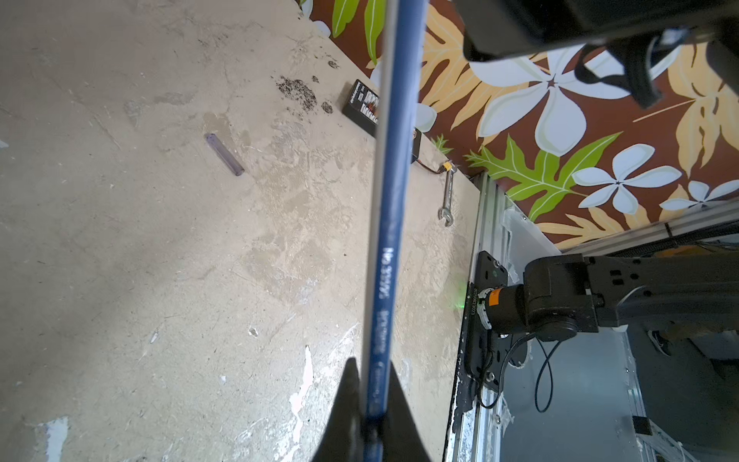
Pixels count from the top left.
The surface at column 359, row 239 is further than the surface at column 224, row 233 by how much? 8.5 centimeters.
The surface at column 278, row 279 is further than the surface at column 62, row 408 by how much? 9.9 centimeters.
The surface at column 485, row 147 is further than the surface at column 204, row 257 by how much? 31.6 centimeters.
Guess how far the surface at column 575, row 171 is from the lens. 51.0 centimeters.
Measure the surface at column 224, row 233 to the surface at column 278, row 279, straight line. 6.6 centimeters.
